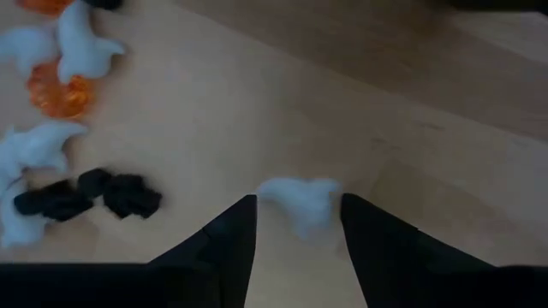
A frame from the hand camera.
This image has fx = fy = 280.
<question>How far into the scene is point (378, 85), counting from the camera?
(A) 4.9 cm
(B) 9.6 cm
(C) 6.9 cm</question>
<answer>(B) 9.6 cm</answer>
<question>Q: distance between point (168, 91) and point (212, 25)?
(A) 3.2 cm
(B) 1.8 cm</question>
<answer>(A) 3.2 cm</answer>
<question>If I'm looking through this camera, how far away is point (103, 148)?
(A) 5.8 cm
(B) 3.9 cm
(C) 12.6 cm
(D) 8.5 cm</question>
<answer>(C) 12.6 cm</answer>
<question>From this vantage point, how far off is point (168, 91)?
(A) 48.4 cm
(B) 99.8 cm
(C) 11.4 cm
(D) 23.5 cm</question>
<answer>(C) 11.4 cm</answer>
<question>i need the depth for point (124, 84)
(A) 23.5 cm
(B) 11.7 cm</question>
<answer>(B) 11.7 cm</answer>
<question>Say the depth of point (124, 207).
(A) 4.5 cm
(B) 7.4 cm
(C) 2.7 cm
(D) 12.2 cm</question>
<answer>(D) 12.2 cm</answer>
